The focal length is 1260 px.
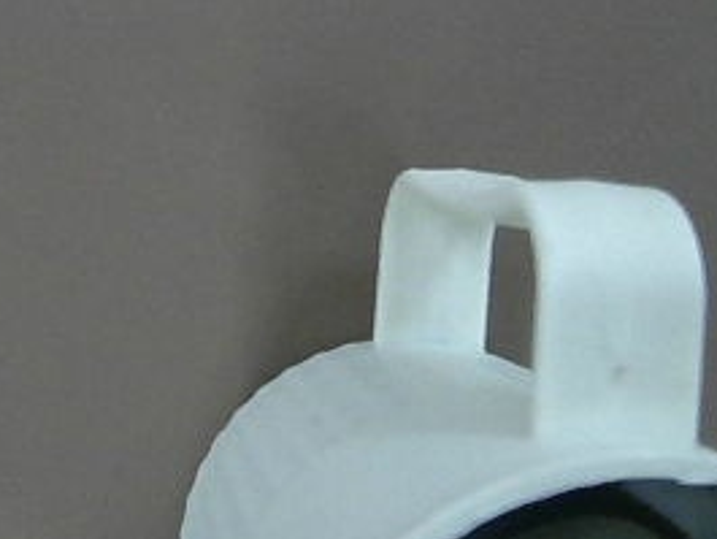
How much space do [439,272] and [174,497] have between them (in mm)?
60

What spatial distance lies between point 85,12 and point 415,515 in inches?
4.13

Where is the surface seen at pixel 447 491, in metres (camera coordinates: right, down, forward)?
(0.010, 0.026, 0.153)

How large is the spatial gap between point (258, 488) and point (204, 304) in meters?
0.039

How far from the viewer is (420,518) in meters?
0.151

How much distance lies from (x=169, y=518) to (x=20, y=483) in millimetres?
27

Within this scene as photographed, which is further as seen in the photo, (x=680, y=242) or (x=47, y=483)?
(x=47, y=483)

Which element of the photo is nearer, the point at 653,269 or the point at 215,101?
the point at 653,269

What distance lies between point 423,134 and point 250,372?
2.01 inches

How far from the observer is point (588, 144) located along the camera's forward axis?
227mm

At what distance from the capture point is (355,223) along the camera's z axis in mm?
220

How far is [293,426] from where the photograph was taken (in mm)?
199

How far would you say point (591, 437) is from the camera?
0.145 meters

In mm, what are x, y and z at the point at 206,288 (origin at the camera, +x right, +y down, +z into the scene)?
(-26, 3, 216)

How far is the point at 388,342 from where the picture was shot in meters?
0.219

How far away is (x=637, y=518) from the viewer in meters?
0.191

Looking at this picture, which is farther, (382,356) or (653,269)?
(382,356)

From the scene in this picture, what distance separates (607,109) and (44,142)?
0.098m

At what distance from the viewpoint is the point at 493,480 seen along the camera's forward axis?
0.491 feet

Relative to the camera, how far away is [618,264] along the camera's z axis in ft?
0.469

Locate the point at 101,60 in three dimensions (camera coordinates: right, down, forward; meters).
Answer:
(-0.043, -0.035, 0.209)
